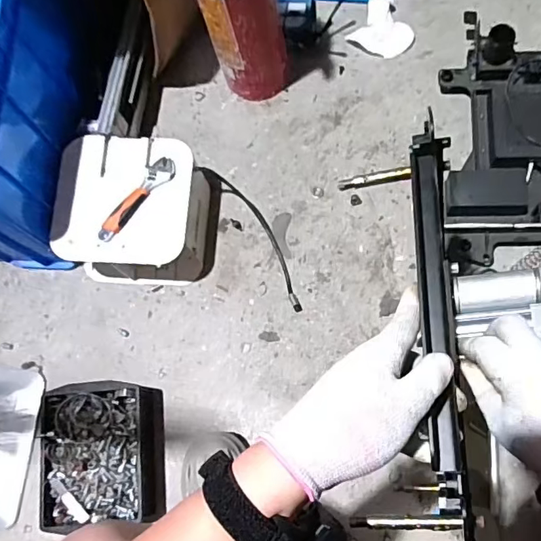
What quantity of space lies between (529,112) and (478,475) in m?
0.687

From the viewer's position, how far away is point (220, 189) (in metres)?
1.043

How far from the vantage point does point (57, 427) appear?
85.6cm

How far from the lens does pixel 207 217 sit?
102.8cm

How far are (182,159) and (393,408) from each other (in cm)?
77.5

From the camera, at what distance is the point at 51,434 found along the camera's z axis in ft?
2.791

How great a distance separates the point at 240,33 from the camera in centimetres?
96.6

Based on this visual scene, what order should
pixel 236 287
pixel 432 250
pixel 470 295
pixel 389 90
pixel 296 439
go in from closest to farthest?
1. pixel 296 439
2. pixel 432 250
3. pixel 470 295
4. pixel 236 287
5. pixel 389 90

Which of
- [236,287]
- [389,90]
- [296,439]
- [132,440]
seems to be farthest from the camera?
[389,90]

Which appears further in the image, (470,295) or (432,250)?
(470,295)

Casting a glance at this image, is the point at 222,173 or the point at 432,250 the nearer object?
the point at 432,250

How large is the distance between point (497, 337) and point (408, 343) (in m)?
0.092

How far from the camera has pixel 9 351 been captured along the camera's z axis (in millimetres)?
1011

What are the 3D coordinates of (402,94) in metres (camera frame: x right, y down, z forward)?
(0.285, -0.348, 1.064)

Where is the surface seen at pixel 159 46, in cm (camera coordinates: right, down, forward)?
(-19.0, -39.1, 104.7)

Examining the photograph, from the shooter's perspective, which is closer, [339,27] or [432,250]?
[432,250]

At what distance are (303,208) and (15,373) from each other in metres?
0.646

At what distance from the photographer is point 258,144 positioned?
3.548 ft

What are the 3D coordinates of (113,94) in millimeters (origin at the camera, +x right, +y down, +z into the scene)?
(-278, -306, 1054)

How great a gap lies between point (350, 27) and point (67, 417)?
957 millimetres

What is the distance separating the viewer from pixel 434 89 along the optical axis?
1.044m

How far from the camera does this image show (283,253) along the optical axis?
0.981 m

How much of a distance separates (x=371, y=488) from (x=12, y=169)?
80.3cm
